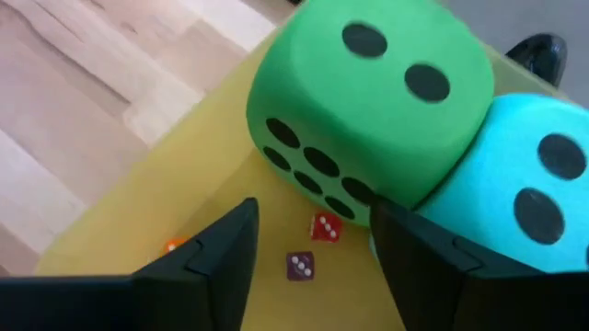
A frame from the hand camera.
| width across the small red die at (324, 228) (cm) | 1.6 |
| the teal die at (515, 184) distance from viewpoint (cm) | 9.6 |
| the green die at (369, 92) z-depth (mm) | 101 |
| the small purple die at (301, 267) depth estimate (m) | 0.156 |
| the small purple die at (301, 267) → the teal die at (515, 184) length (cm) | 10.2 |
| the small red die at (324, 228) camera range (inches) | 6.3 |
